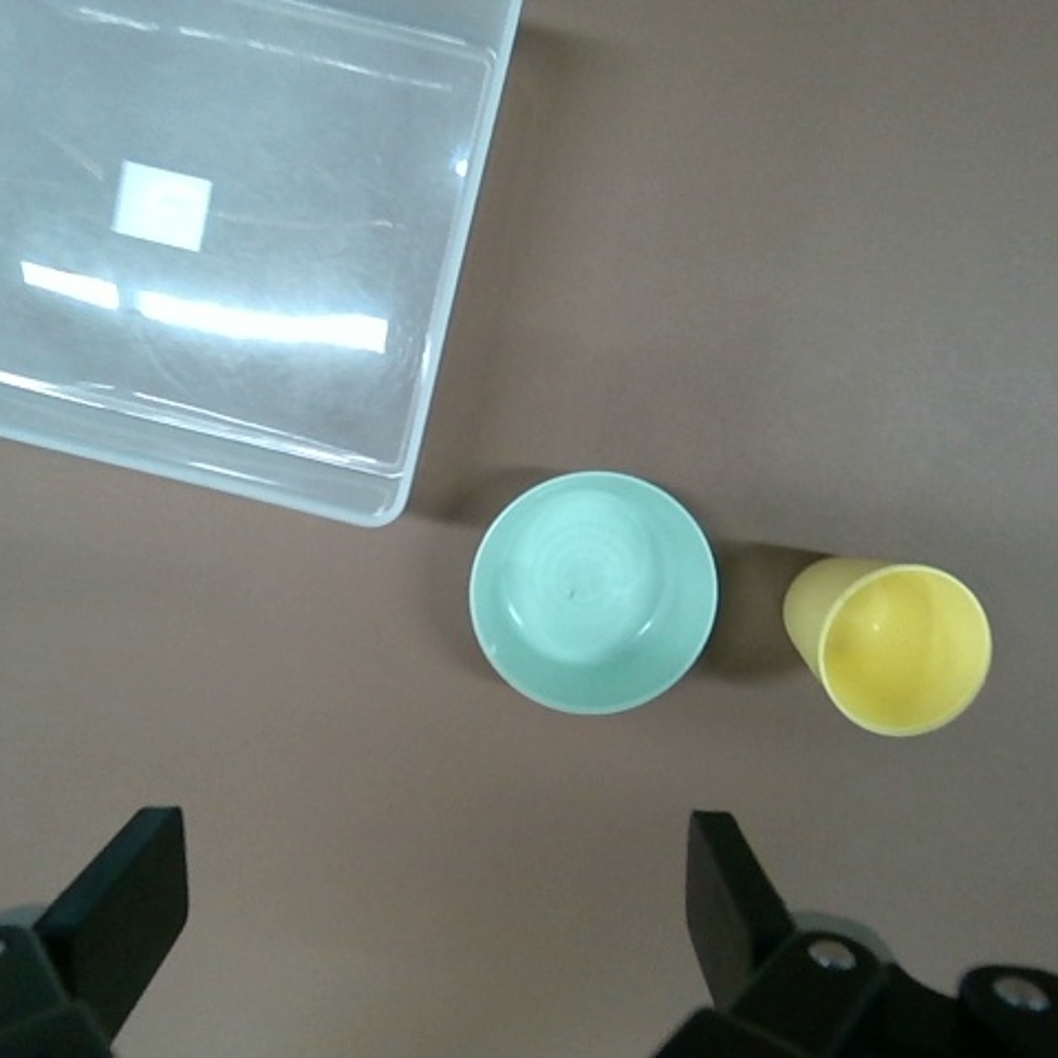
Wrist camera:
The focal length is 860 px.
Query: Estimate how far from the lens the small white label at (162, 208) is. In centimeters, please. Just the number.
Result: 43.0
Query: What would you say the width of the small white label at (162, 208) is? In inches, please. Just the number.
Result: 1.8
